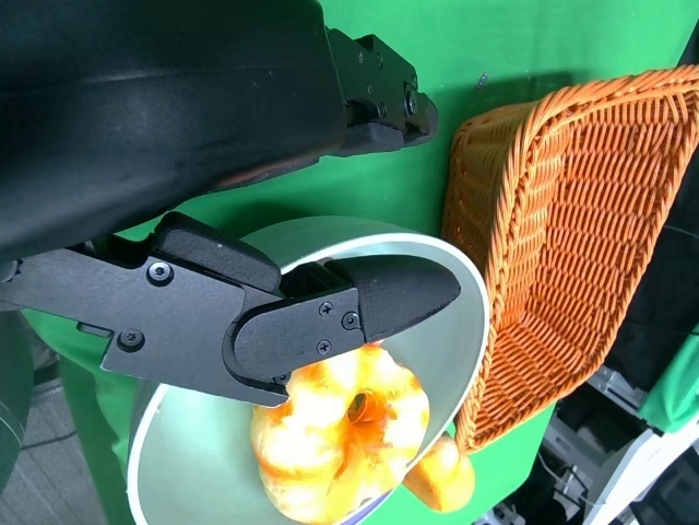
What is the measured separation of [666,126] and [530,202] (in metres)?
0.106

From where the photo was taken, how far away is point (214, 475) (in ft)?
0.805

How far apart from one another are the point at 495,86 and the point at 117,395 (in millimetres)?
310

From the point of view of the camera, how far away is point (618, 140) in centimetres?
32.9

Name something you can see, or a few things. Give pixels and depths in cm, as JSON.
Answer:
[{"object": "bowl", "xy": [470, 317], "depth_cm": 25.3}]

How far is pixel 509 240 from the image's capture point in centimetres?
23.9

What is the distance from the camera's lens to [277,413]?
21.5 centimetres

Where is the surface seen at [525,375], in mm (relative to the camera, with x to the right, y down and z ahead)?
(161, 107, 406)

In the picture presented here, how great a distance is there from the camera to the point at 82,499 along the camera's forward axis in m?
1.106

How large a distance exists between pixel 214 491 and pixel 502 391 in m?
0.262

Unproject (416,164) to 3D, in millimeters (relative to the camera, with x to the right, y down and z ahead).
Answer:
(41, -67, 292)

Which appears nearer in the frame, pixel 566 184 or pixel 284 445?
pixel 284 445

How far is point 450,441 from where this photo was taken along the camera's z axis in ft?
1.053

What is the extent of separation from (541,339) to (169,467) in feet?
1.163

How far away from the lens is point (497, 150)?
0.787 ft

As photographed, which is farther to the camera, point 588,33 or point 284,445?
point 588,33

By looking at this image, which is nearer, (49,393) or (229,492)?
(229,492)

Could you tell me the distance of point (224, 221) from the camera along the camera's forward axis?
0.239 meters
